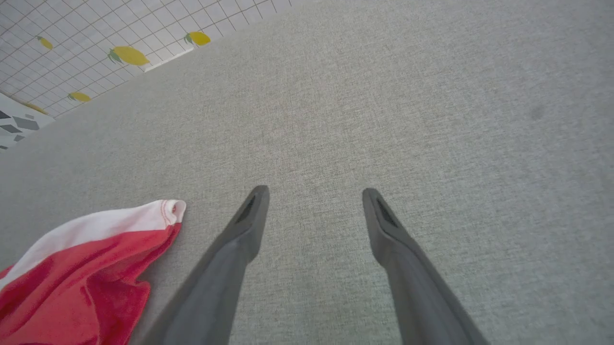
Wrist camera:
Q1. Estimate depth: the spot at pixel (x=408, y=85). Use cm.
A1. about 17.3 cm

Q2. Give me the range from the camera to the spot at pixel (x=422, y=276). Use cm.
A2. about 6.5 cm

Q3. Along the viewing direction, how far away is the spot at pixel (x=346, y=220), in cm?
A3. about 14.2 cm

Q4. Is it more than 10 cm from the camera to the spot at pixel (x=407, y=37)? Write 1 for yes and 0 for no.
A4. 1

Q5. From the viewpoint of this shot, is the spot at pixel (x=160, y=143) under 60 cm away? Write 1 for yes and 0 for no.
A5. 1

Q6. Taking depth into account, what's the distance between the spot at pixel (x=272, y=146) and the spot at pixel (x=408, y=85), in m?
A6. about 0.110 m

